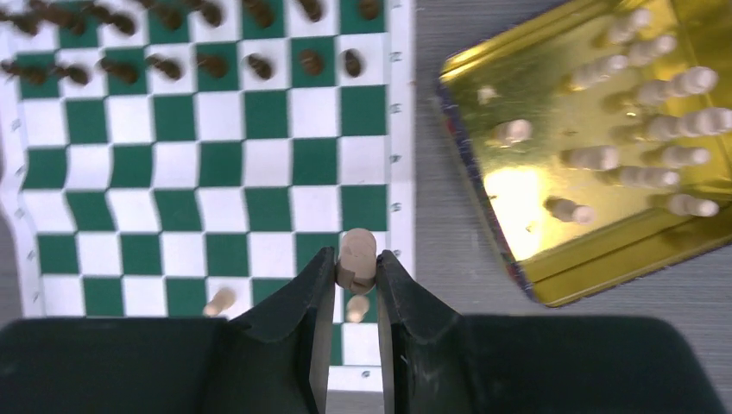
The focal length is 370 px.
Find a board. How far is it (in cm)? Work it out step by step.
Location: (184, 185)
Endpoints: (207, 26), (207, 299)
Size in the image = 299 − 26 = 273 px
Physical size ≈ 21.4 cm
Depth = focal length × physical size / size in the image = 370 × 21.4 / 273 = 29.0 cm
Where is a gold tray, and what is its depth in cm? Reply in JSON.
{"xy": [571, 259], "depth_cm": 27.8}
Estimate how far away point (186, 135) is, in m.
0.291
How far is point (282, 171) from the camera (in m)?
0.286
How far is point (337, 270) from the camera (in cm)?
14.2
